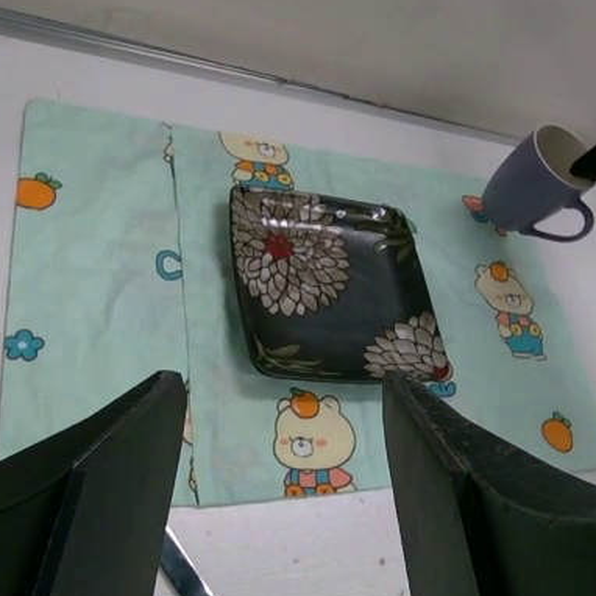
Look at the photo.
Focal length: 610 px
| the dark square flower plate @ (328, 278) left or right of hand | right |
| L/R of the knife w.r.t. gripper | left |
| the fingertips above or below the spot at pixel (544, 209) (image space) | below |
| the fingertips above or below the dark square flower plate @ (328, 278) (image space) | below |
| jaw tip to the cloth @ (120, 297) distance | 355 millimeters |
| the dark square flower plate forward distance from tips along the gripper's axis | 297 millimeters |
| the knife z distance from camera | 395 millimeters |
